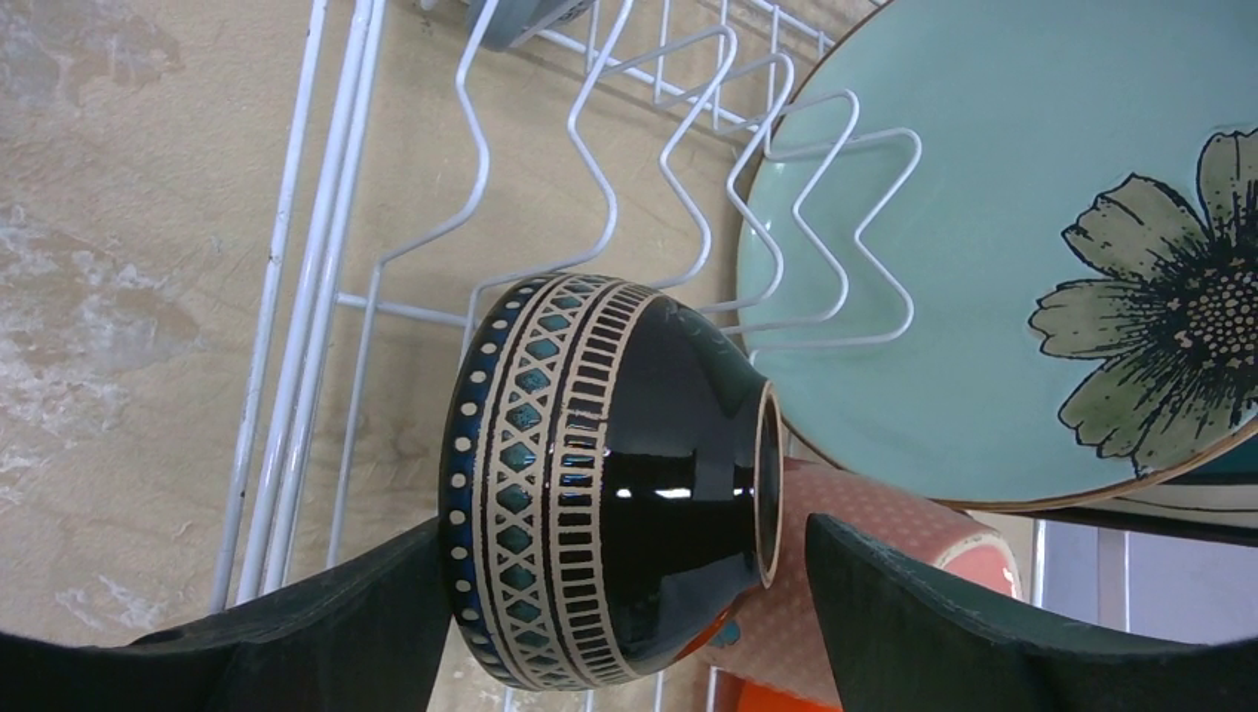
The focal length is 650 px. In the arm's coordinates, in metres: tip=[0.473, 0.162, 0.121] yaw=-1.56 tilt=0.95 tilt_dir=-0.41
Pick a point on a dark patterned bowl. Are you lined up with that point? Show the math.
Dark patterned bowl: at (623, 430)
Where the gripper would land if lowered vertically: (630, 522)
Gap right in the image ≈ -0.016 m
Gap up in the image ≈ 0.021 m
Image right, in the arm's axes = (cos(yaw), sin(yaw)) = (cos(-1.56), sin(-1.56)) = (0.011, -1.000)
Image up, in the arm's axes = (-sin(yaw), cos(yaw)) = (1.000, 0.011)
Move = gap right × image right + gap up × image up = -0.016 × (0.011, -1.000) + 0.021 × (1.000, 0.011) = (0.021, 0.016) m
Goal = tip + move = (0.473, 0.162) + (0.021, 0.016) = (0.494, 0.178) m
Length of the move = √(0.021² + 0.016²) = 0.026 m
Lined up (within 0.02 m)? 0.026 ≥ 0.02, so no
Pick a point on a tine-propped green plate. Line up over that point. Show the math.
Tine-propped green plate: at (1009, 163)
Where the gripper would land if lowered vertically: (630, 522)
Gap right in the image ≈ 0.145 m
Gap up in the image ≈ 0.112 m
Image right, in the arm's axes = (cos(yaw), sin(yaw)) = (cos(-1.56), sin(-1.56)) = (0.011, -1.000)
Image up, in the arm's axes = (-sin(yaw), cos(yaw)) = (1.000, 0.011)
Move = gap right × image right + gap up × image up = 0.145 × (0.011, -1.000) + 0.112 × (1.000, 0.011) = (0.114, -0.144) m
Goal = tip + move = (0.473, 0.162) + (0.114, -0.144) = (0.587, 0.018) m
Length of the move = √(0.114² + (-0.144)²) = 0.184 m
Lined up to begin with (within 0.02 m)? 0.184 ≥ 0.02, so no
